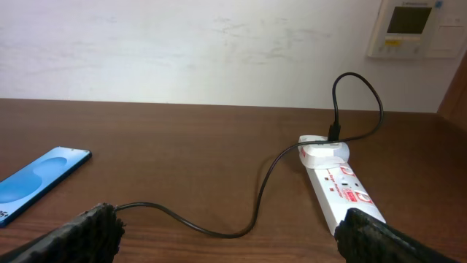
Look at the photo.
Input: distance left right from fingers to the phone @ <28, 185> in metres? Count left as positive.
Output: 0.290
Input: Compute the distance along the gripper's forward axis from the finger tips to the phone @ <28, 185>. In metres, please.
Output: 0.197
